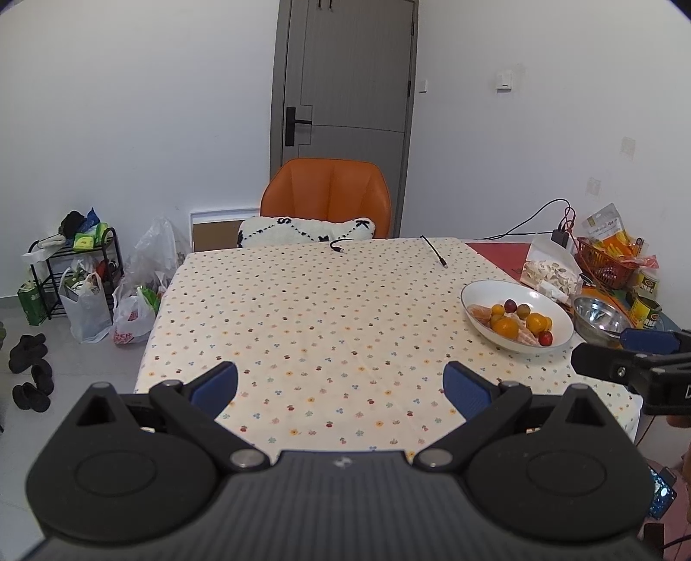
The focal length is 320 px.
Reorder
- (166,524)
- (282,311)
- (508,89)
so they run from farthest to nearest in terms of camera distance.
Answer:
(508,89) → (282,311) → (166,524)

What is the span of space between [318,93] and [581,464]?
1985mm

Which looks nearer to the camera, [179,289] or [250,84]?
[179,289]

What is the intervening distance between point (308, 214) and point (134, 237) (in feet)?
4.135

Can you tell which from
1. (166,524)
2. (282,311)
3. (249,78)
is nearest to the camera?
(166,524)

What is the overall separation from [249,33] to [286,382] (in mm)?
1899

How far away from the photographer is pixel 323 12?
137.2 cm

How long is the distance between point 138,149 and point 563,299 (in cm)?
204.5

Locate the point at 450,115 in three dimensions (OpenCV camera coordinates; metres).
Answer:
(0.581, -0.931, 1.480)

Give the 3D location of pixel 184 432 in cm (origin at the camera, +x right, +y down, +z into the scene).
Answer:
(-3.9, 3.6, 6.7)

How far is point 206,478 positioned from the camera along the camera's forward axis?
5.0cm

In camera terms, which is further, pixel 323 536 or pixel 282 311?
pixel 282 311

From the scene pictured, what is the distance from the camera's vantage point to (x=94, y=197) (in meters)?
1.469

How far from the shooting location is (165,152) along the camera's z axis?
5.008 ft

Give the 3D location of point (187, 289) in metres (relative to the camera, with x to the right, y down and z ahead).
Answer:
(-0.282, 0.002, 0.537)

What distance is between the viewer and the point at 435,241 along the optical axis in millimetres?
837

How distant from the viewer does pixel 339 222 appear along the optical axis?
119.3cm

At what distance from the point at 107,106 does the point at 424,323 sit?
201.1cm

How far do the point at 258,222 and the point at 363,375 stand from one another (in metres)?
0.846

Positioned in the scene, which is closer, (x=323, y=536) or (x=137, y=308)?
(x=323, y=536)

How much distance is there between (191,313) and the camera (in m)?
0.472

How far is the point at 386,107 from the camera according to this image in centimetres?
178.2

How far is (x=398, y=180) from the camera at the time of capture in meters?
2.044
